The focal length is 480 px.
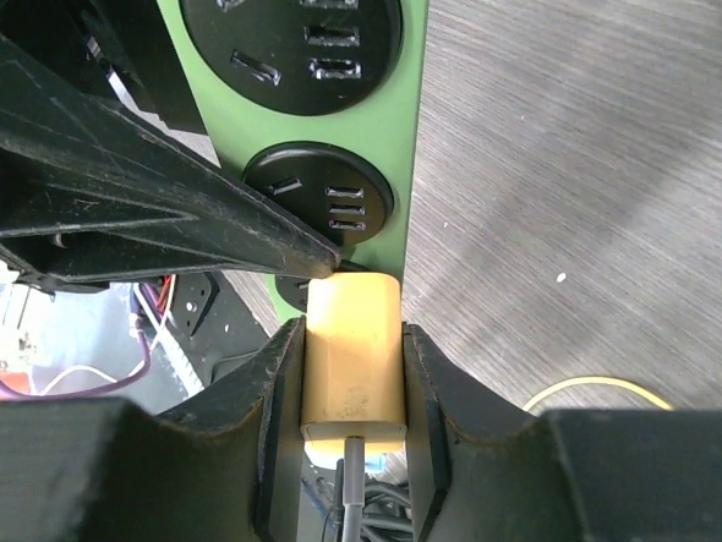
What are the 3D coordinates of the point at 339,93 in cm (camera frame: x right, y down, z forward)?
(-0.4, -3.3, 9.0)

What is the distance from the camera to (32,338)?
821mm

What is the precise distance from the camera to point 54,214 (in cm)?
11.3

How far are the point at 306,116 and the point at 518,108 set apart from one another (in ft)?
0.72

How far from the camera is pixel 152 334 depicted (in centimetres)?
54.4

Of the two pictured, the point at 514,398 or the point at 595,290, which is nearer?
the point at 595,290

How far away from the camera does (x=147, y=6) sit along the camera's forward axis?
0.367ft

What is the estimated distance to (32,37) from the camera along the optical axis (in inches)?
4.46

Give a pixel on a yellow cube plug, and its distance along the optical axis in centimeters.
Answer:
(354, 366), 12.1 centimeters

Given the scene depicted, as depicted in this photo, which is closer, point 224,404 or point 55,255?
point 224,404

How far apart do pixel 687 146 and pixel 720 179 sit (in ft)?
0.07

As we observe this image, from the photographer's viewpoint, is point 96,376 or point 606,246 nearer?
point 606,246

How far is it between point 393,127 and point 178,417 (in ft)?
0.22

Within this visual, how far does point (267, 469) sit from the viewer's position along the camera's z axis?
77mm

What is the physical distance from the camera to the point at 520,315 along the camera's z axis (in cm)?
27.5

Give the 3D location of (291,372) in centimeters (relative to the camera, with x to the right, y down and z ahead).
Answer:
(-1.5, 2.2, 10.4)

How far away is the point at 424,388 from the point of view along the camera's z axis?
0.09 metres

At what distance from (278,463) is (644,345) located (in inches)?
8.48
